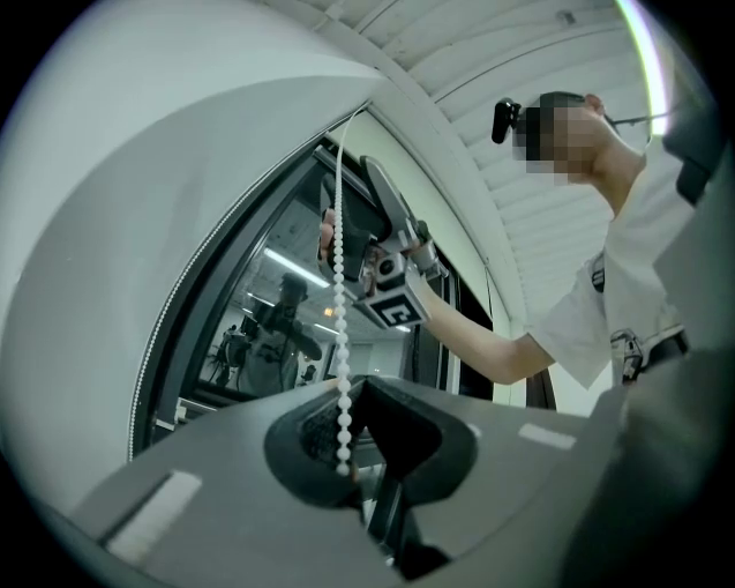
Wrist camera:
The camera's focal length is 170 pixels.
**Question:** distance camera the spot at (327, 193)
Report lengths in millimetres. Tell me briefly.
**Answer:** The distance between the lens and the spot at (327, 193) is 177 millimetres.

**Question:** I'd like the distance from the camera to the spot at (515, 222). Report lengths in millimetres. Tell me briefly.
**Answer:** The z-distance from the camera to the spot at (515, 222) is 1354 millimetres.

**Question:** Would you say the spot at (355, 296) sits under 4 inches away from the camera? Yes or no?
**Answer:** no

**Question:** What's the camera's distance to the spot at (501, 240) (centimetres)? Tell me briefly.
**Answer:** Looking through the camera, the spot at (501, 240) is about 144.8 centimetres away.

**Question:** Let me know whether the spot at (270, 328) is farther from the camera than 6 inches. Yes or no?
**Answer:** yes

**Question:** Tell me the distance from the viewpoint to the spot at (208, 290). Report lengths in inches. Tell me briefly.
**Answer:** From the viewpoint of this photo, the spot at (208, 290) is 8.6 inches away.

